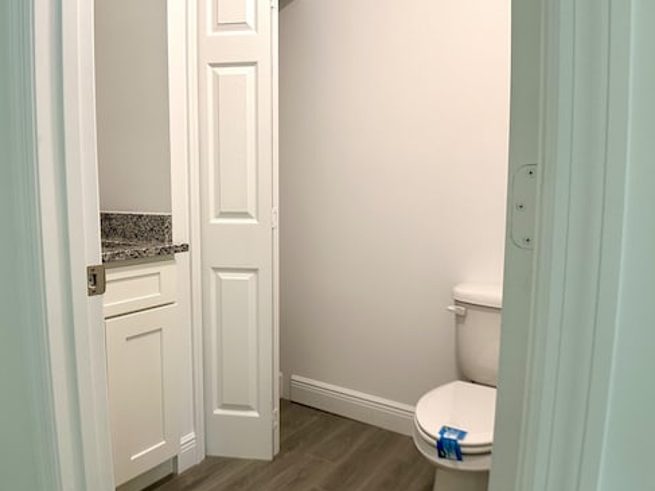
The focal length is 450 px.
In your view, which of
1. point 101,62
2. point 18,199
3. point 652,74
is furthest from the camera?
point 101,62

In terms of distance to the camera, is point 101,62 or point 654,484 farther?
point 101,62

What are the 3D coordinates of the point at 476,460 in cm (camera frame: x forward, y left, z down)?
(140, -44, 64)

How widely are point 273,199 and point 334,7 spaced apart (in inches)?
41.6

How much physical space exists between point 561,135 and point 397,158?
1.75m

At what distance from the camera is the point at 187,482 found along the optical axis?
1793mm

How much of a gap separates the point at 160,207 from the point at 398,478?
1449 mm

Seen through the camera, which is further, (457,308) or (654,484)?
(457,308)

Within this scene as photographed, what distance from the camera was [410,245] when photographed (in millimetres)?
2153

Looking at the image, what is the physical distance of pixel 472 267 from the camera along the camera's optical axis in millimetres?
2009

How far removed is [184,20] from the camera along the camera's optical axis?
5.74 feet

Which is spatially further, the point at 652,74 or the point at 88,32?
the point at 88,32

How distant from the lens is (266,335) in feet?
6.40

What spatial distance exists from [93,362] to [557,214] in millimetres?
902

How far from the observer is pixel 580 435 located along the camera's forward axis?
1.48 feet

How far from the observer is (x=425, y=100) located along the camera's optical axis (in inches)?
80.8

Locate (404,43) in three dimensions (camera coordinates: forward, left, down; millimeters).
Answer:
(2073, -341, -914)

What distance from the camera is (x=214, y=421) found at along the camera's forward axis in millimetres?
1975

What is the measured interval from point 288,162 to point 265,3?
0.83 meters

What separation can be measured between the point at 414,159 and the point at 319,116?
1.84 ft

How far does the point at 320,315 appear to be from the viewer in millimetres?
2434

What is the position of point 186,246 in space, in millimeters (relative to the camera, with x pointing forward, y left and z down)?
(1793, 574, 5)

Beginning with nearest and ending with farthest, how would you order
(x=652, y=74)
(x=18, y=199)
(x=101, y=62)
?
(x=652, y=74)
(x=18, y=199)
(x=101, y=62)
